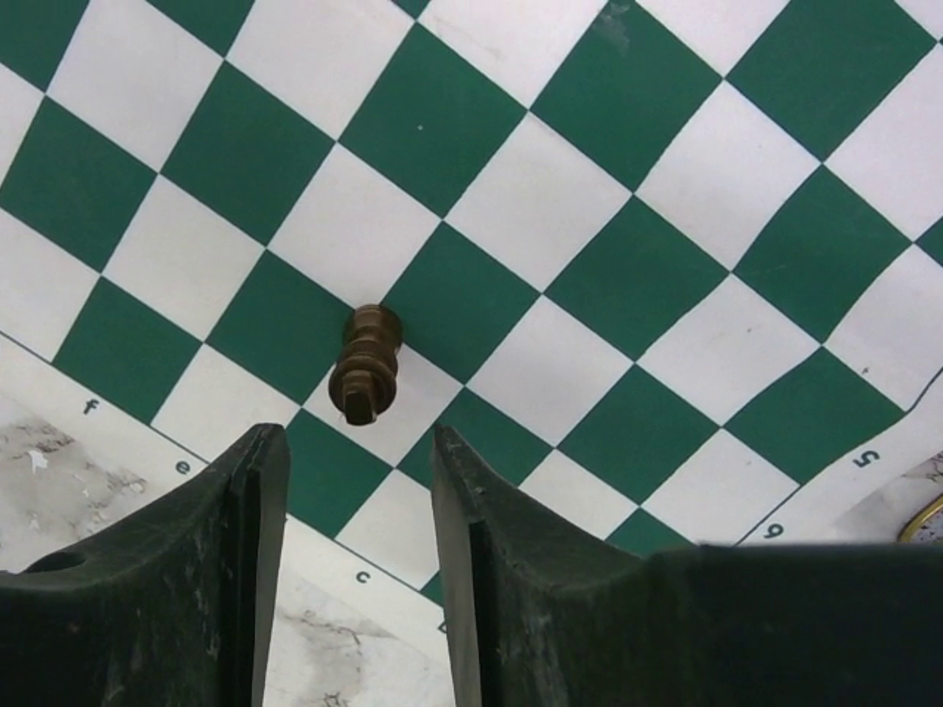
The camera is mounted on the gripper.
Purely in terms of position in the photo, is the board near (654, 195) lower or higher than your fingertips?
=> higher
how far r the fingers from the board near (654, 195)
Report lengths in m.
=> 0.109
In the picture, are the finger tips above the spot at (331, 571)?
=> yes
